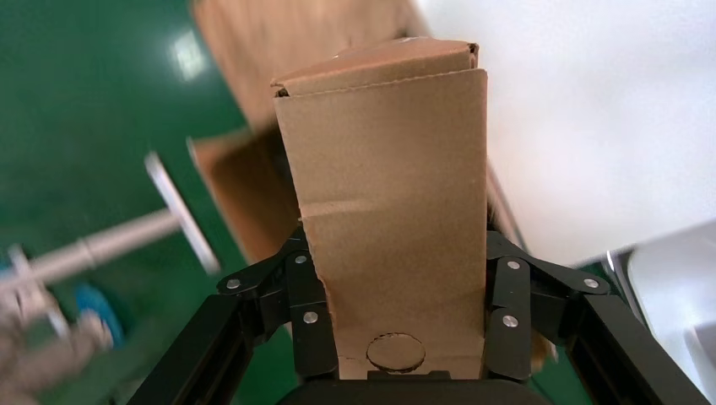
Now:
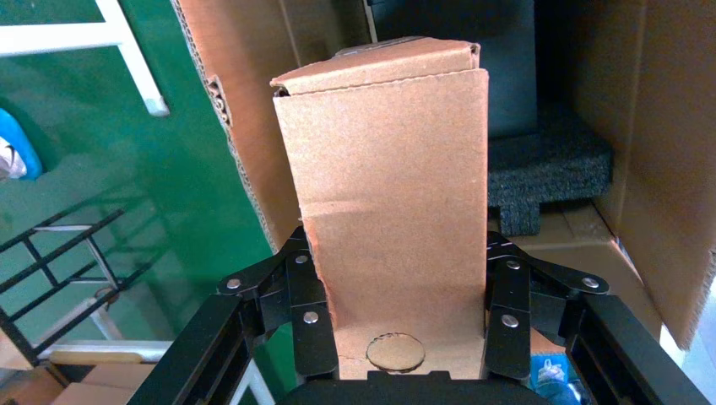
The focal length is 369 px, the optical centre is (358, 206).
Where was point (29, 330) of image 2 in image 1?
out of view
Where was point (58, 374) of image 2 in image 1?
out of view
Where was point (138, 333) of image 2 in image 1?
out of view
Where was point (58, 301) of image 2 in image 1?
out of view
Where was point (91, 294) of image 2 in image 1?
out of view
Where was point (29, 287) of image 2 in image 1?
out of view
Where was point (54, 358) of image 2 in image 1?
out of view
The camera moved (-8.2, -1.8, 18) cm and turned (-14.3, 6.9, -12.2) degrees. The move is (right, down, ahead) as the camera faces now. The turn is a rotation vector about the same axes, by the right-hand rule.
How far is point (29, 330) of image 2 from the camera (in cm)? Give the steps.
Match in image 1: out of view, so can't triangulate
Estimated depth ≈ 158.4 cm
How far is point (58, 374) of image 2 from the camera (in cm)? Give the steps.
Match in image 1: out of view, so can't triangulate
Estimated depth ≈ 130.5 cm
